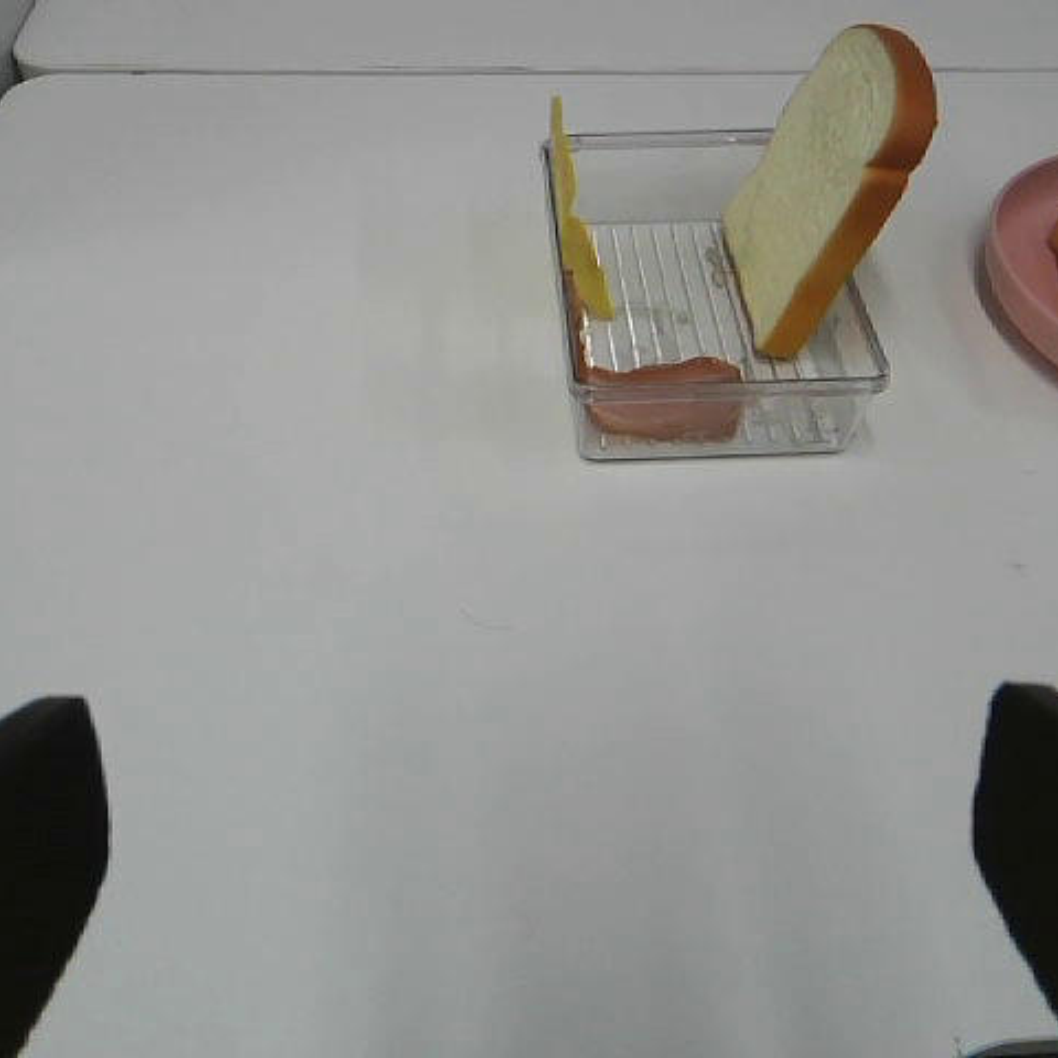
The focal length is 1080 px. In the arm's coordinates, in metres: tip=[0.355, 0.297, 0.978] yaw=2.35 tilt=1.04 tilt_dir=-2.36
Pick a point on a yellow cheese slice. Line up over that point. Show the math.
Yellow cheese slice: pixel (576, 243)
Where the gripper would land: below the image
Error right in the image: about 0.022 m
Error up in the image: about 0.366 m
Image right, in the arm's axes = (cos(yaw), sin(yaw)) = (cos(2.35), sin(2.35)) = (-0.703, 0.711)
Image up, in the arm's axes = (-sin(yaw), cos(yaw)) = (-0.711, -0.703)
Move = error right * image right + error up * image up = 0.022 * (-0.703, 0.711) + 0.366 * (-0.711, -0.703) = (-0.276, -0.242) m
New position = tip + move = (0.355, 0.297) + (-0.276, -0.242) = (0.079, 0.055) m
Distance to move = sqrt((-0.276)^2 + (-0.242)^2) = 0.367 m
Lined up already (within 0.02 m)? 0.367 >= 0.02, so no
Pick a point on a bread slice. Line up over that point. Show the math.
Bread slice: pixel (805, 214)
Where the gripper would land: below the image
Error right in the image: about 0.124 m
Error up in the image: about 0.351 m
Image right, in the arm's axes = (cos(yaw), sin(yaw)) = (cos(2.35), sin(2.35)) = (-0.703, 0.711)
Image up, in the arm's axes = (-sin(yaw), cos(yaw)) = (-0.711, -0.703)
Move = error right * image right + error up * image up = 0.124 * (-0.703, 0.711) + 0.351 * (-0.711, -0.703) = (-0.337, -0.159) m
New position = tip + move = (0.355, 0.297) + (-0.337, -0.159) = (0.018, 0.138) m
Distance to move = sqrt((-0.337)^2 + (-0.159)^2) = 0.373 m
Lined up already (within 0.02 m)? 0.373 >= 0.02, so no
